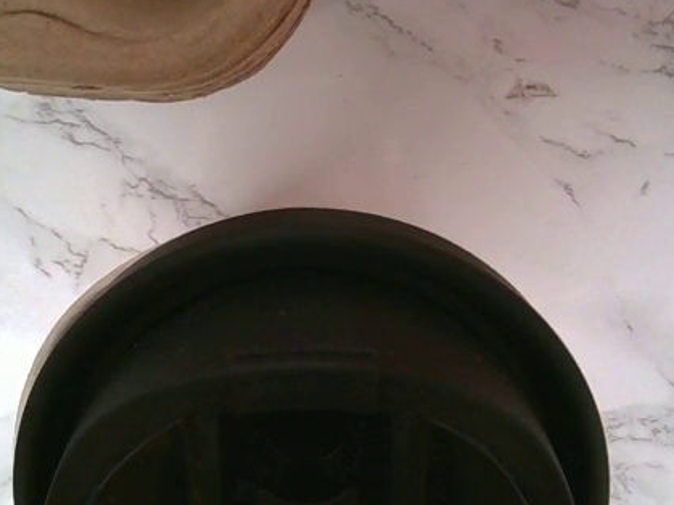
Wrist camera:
Which is more close to camera, point [623, 36] or point [147, 301]?
Point [147, 301].

At what distance from the camera does point [494, 100] appear (cm)?
19.9 centimeters.

Compare the depth of point [73, 391] and point [481, 153]. Which is farther?
Point [481, 153].

What distance is point [517, 306] from the camera at (cm)?
8.4 centimeters.

Where along the depth axis is point [507, 414], counting from the camera (cm)?
7.2 centimeters.

In three-dimensional space, how far apart are point [494, 100] and point [147, 301] (cm)?
14.7 centimeters.

